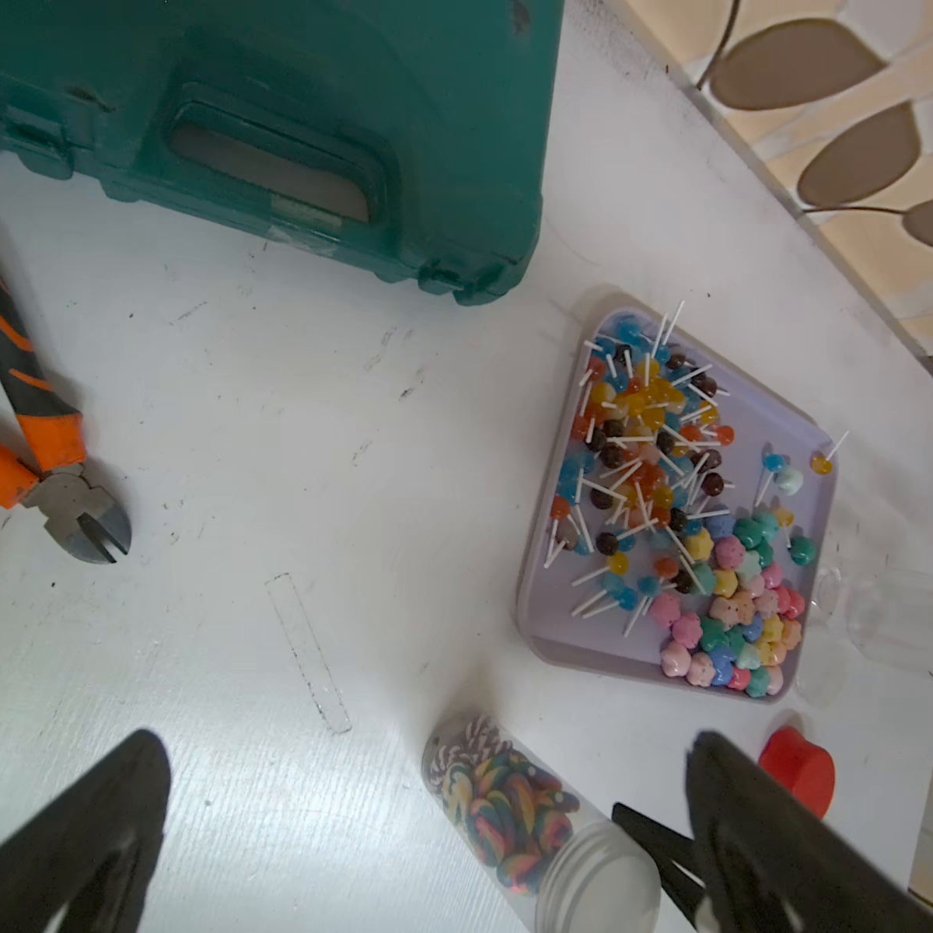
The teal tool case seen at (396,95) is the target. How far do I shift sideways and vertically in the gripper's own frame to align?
Left by 0.5 inches; up by 4.7 inches
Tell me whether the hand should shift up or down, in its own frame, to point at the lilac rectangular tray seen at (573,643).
Down
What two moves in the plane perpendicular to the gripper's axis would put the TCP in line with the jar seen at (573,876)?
Right by 2.2 inches; down by 5.5 inches
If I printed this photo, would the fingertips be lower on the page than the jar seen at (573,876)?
No
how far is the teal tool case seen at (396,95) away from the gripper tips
9.1 inches
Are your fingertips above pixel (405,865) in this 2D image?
Yes
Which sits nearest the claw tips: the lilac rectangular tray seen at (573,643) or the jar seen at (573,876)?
The jar
